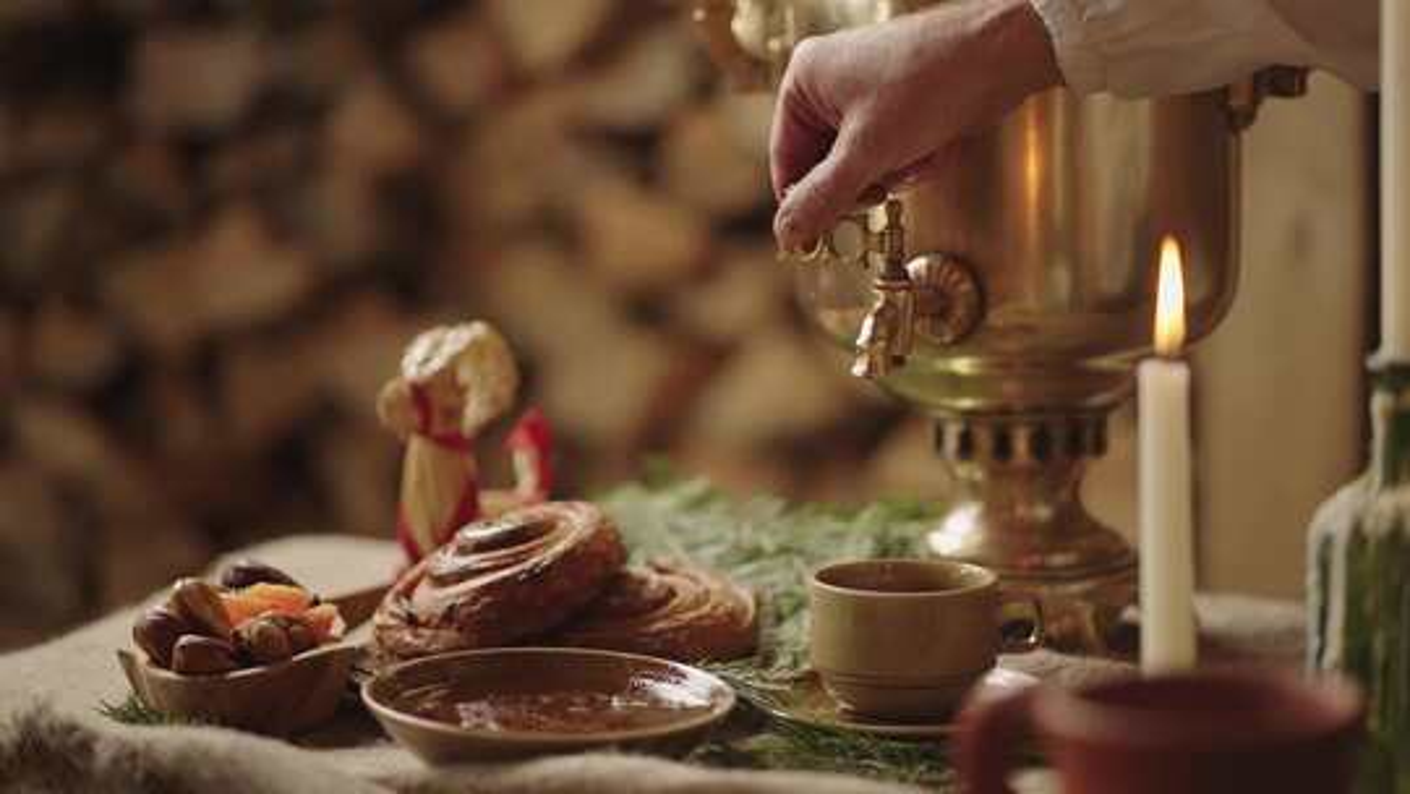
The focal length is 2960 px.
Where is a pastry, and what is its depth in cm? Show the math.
Position in the image: (502, 581)
Edges: (374, 635), (617, 534)
Span in pixels = √((617 - 374)² + (635 - 534)²) = 263 px
Actual span ≈ 12.4 cm
Distance from the camera = focal length × actual span / span in pixels = 2960 × 12.4 / 263 = 139.6 cm
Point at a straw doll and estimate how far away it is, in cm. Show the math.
Position in the image: (450, 432)
Edges: (447, 539), (463, 325)
Span in pixels = √((463 - 447)² + (539 - 325)²) = 215 px
Actual span ≈ 11.5 cm
Distance from the camera = focal length × actual span / span in pixels = 2960 × 11.5 / 215 = 158.3 cm
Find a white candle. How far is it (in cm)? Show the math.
Position in the image: (1168, 484)
Edges: (1163, 667), (1168, 238)
Span in pixels = √((1168 - 1163)² + (667 - 238)²) = 429 px
Actual span ≈ 15.8 cm
Distance from the camera = focal length × actual span / span in pixels = 2960 × 15.8 / 429 = 109.0 cm
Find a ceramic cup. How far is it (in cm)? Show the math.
Position in the image: (909, 633)
Edges: (810, 641), (1040, 622)
Span in pixels = √((1040 - 810)² + (641 - 622)²) = 231 px
Actual span ≈ 10.1 cm
Distance from the camera = focal length × actual span / span in pixels = 2960 × 10.1 / 231 = 129.4 cm
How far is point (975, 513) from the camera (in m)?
1.618
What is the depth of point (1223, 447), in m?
2.097
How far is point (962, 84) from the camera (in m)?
1.396
